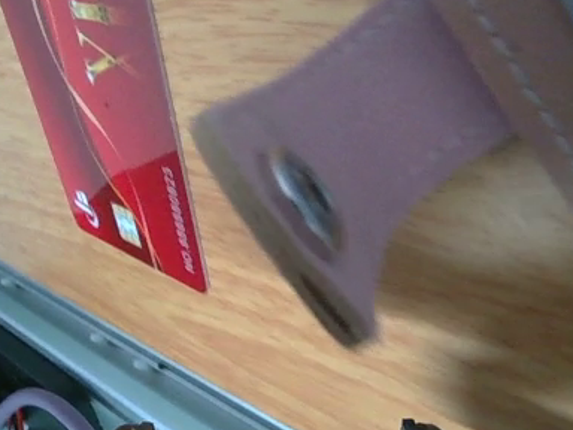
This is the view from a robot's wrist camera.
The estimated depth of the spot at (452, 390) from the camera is 97 millimeters.
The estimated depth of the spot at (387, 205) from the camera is 69 millimeters.
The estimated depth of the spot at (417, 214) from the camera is 84 millimeters.
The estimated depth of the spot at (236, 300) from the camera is 129 millimeters.
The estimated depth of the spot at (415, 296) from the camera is 92 millimeters.
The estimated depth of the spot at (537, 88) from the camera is 63 millimeters.
